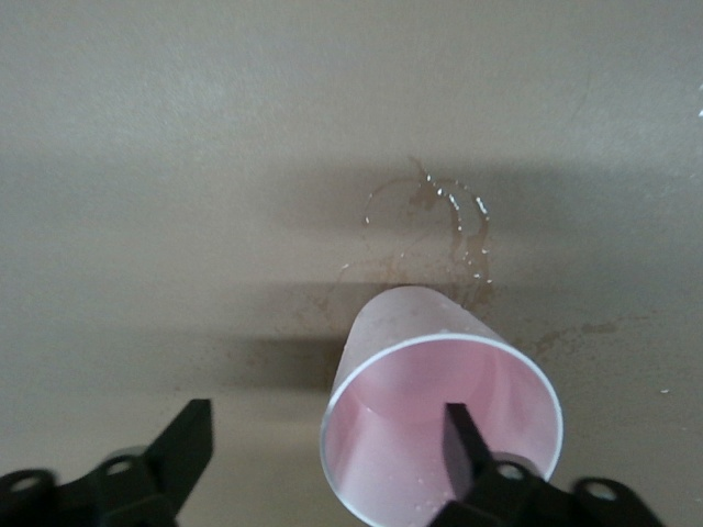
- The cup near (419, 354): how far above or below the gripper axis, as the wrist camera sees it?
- 1.4cm up
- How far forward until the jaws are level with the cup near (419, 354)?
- around 5.4cm
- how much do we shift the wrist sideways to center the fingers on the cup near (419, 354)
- 4.3cm right
